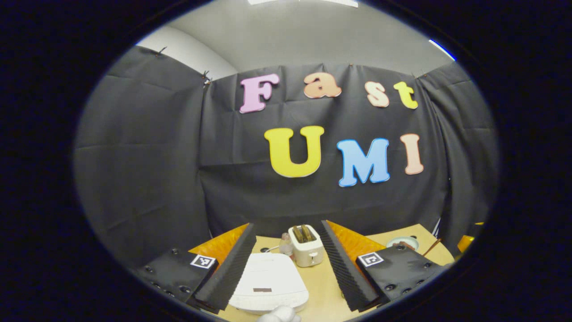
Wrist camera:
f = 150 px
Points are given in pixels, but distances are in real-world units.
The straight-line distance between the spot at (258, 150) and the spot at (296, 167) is 0.272 metres.
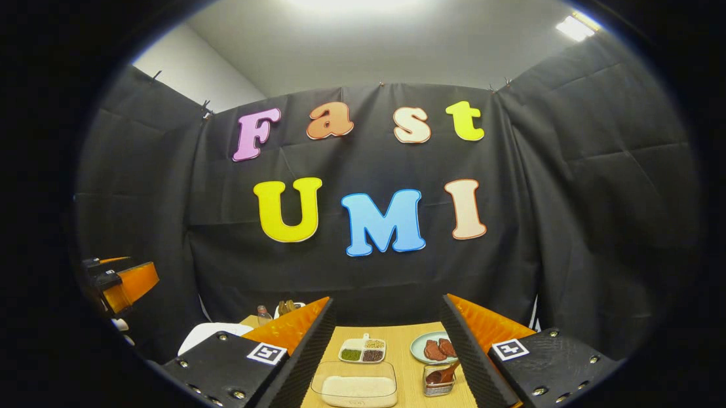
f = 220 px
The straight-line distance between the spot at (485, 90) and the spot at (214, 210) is 1.799 metres.
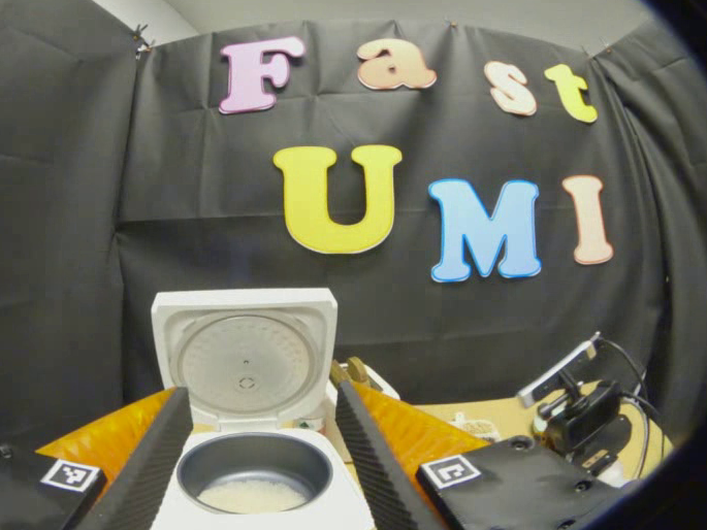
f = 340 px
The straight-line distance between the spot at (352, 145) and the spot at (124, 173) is 0.785 metres.
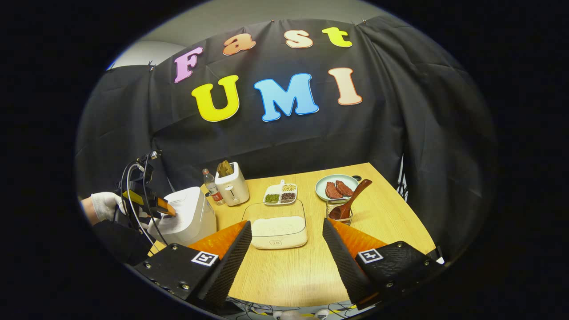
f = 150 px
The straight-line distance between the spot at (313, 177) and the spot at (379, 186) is 0.360 metres.
